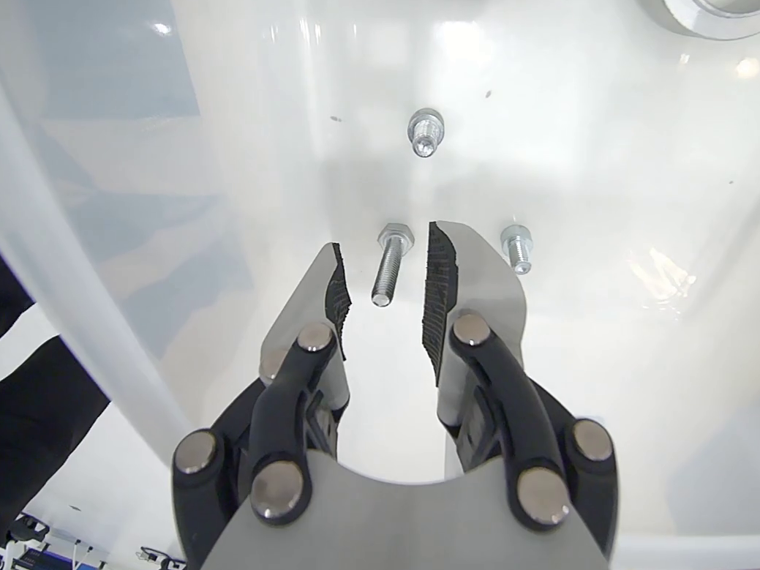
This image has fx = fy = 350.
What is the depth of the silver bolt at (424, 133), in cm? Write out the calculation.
Real size ≈ 1.2 cm
Endpoints: (407, 133), (443, 133)
Apparent size = 443 - 407 = 36 px
Distance from the camera = focal length * real size / apparent size = 350 * 1.2 / 36 = 11.7 cm
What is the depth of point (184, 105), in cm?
12.7
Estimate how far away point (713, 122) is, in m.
0.112
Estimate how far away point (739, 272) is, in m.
0.144
